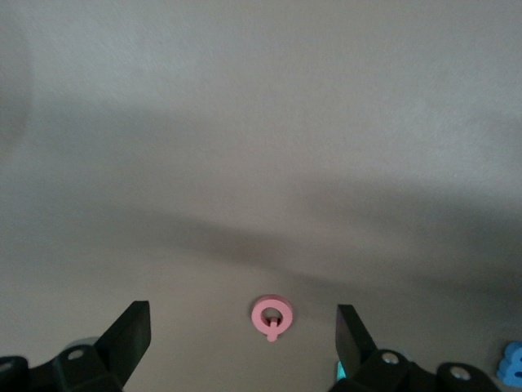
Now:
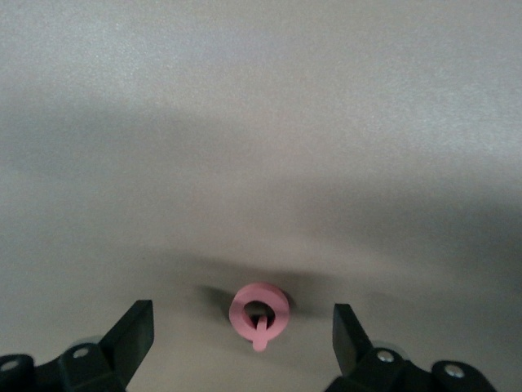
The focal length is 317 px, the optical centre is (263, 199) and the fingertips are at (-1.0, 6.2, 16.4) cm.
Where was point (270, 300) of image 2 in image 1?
[279, 306]
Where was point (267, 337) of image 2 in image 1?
[278, 332]
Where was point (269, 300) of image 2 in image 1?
[279, 306]
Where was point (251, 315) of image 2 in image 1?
[265, 316]
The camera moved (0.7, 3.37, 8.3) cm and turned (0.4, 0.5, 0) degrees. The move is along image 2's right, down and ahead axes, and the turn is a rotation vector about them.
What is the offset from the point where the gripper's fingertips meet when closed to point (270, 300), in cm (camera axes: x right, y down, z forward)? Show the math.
In image 1: (279, 306)
Lens distortion: small
With the camera's turn undone = (279, 306) rotated by (-0.4, -0.5, 0) degrees = (276, 308)
Shift in y = 308 - 300 = 8 px, too small to triangulate
Depth: about 16.9 cm
Right of the camera = (x - centre x) * depth / focal length = (270 - 263) * 16.9 / 317 = 0.4 cm
Down from the camera = (y - centre y) * depth / focal length = (300 - 199) * 16.9 / 317 = 5.4 cm
Offset = (right, down, depth) - fingertips = (0.4, 5.4, 16.9) - (-1.0, 6.2, 16.4) = (1.4, -0.8, 0.5) cm
If I closed now, would that point be between the fingertips? maybe
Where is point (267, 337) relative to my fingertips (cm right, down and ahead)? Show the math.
In image 1: (278, 332)
Lens distortion: small
With the camera's turn undone = (278, 332) rotated by (-0.4, -0.5, 0) degrees = (275, 335)
Shift in x = 275 - 267 = 8 px, too small to triangulate
Depth: about 17.4 cm
Right of the camera = (x - centre x) * depth / focal length = (267 - 263) * 17.4 / 317 = 0.2 cm
Down from the camera = (y - centre y) * depth / focal length = (337 - 199) * 17.4 / 317 = 7.6 cm
Offset = (right, down, depth) - fingertips = (0.2, 7.6, 17.4) - (-1.0, 6.2, 16.4) = (1.2, 1.4, 1.0) cm
If I closed now, would that point be between the fingertips? maybe
